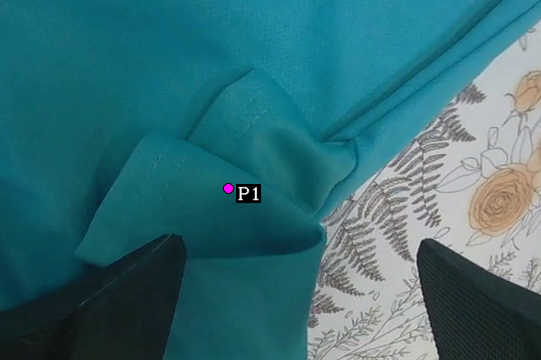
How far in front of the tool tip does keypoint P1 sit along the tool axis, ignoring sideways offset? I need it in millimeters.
18 millimeters
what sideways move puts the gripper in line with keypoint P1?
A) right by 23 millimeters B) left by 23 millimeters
B
